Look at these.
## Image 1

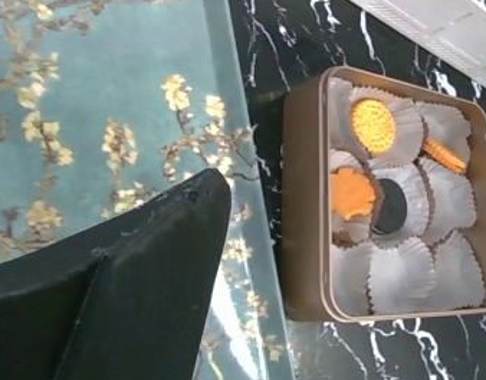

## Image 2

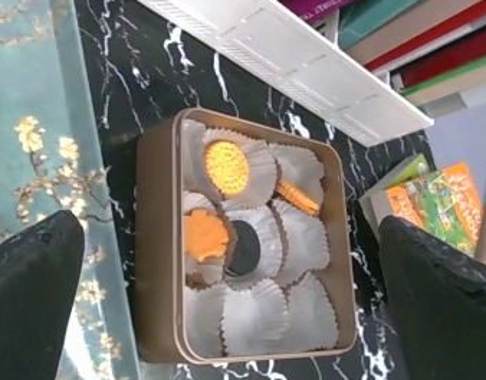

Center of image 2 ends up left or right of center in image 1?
right
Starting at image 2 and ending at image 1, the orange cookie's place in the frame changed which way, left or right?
right
